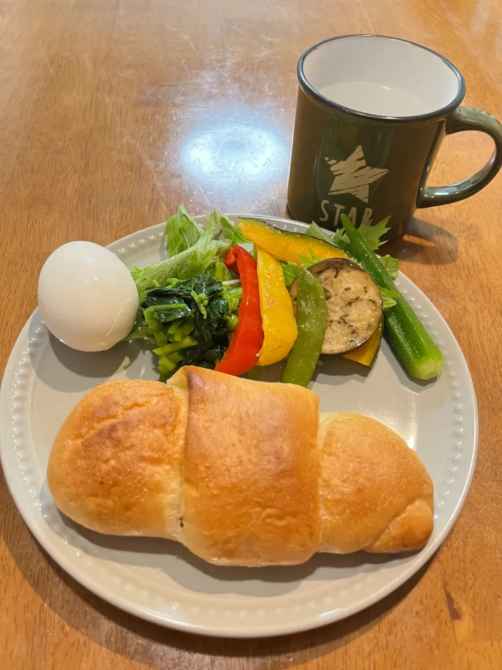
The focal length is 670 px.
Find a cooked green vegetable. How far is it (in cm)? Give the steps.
Location: (397, 315)
Edges: (343, 214), (431, 378)
Size in the image = sqrt((431 - 343)^2 + (378 - 214)^2) = 186 px
True size: about 9.7 cm
Distance from the camera = focal length * true size / size in the image = 670 * 9.7 / 186 = 34.9 cm
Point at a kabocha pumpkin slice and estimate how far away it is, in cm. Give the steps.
Location: (286, 242)
Edges: (239, 227), (347, 256)
Size in the image = sqrt((347 - 239)^2 + (256 - 227)^2) = 112 px
True size: about 6.4 cm
Distance from the camera = focal length * true size / size in the image = 670 * 6.4 / 112 = 38.3 cm
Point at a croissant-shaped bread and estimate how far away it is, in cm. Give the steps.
Location: (238, 471)
Edges: (53, 447), (430, 498)
Size in the image = sqrt((430 - 53)^2 + (498 - 447)^2) = 380 px
True size: about 15.9 cm
Distance from the camera = focal length * true size / size in the image = 670 * 15.9 / 380 = 28.0 cm
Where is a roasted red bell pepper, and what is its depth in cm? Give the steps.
Location: (246, 315)
Edges: (242, 373), (245, 250)
Size in the image = sqrt((245 - 242)^2 + (373 - 250)^2) = 123 px
True size: about 6.3 cm
Distance from the camera = focal length * true size / size in the image = 670 * 6.3 / 123 = 34.3 cm
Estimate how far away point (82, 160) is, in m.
0.47
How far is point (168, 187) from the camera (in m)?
0.45
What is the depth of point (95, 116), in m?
0.50
